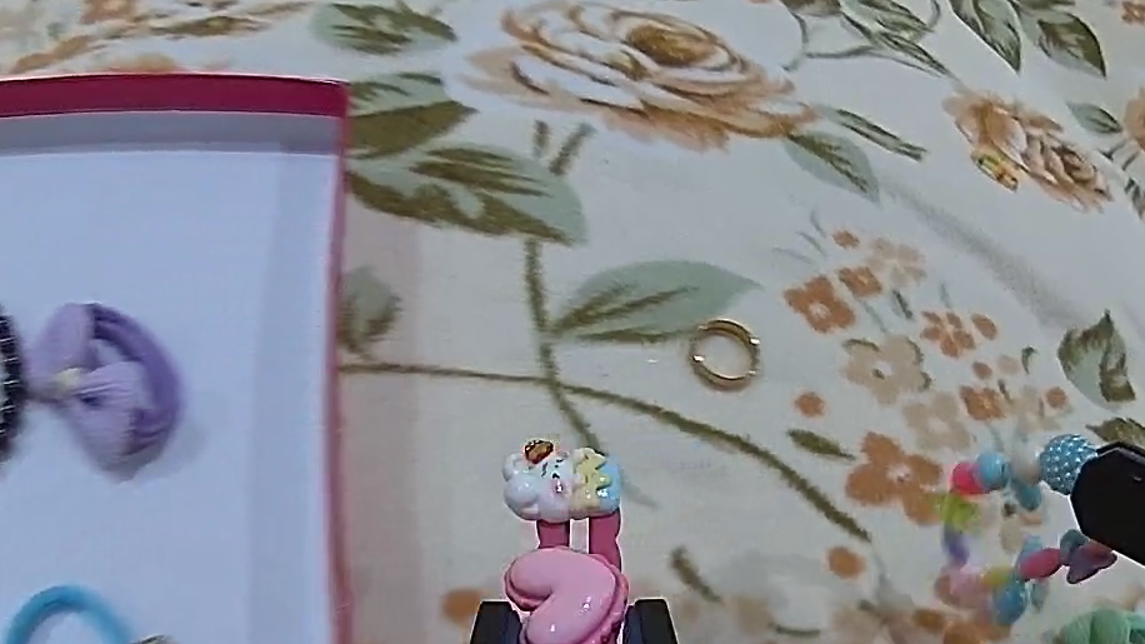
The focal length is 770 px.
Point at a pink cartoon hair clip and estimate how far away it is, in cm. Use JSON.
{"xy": [570, 592], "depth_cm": 11.7}
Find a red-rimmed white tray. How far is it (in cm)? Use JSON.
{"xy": [181, 203], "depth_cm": 22.0}
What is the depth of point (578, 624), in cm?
11.2
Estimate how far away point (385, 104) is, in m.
0.277
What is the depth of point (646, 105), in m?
0.308
